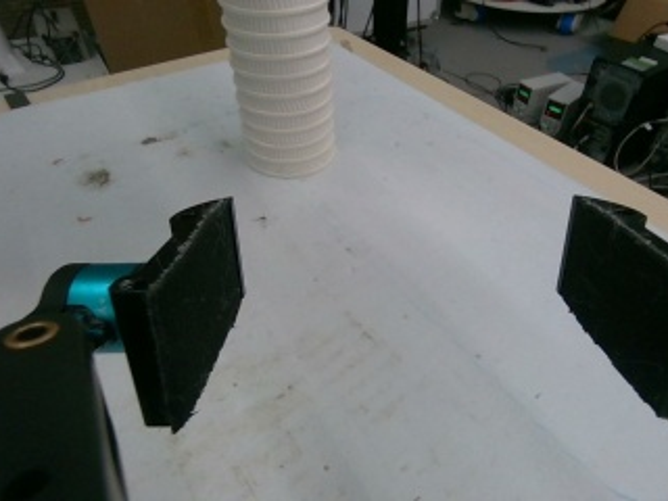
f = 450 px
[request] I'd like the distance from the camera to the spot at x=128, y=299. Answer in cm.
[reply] 7.4 centimetres
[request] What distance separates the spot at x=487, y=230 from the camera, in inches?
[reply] 13.2 inches
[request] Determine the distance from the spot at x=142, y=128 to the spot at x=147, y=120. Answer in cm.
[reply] 1.6 centimetres
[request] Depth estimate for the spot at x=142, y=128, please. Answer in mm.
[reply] 456 millimetres
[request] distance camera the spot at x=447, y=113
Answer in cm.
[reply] 46.6 centimetres
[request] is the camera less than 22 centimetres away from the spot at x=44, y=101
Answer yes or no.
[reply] No
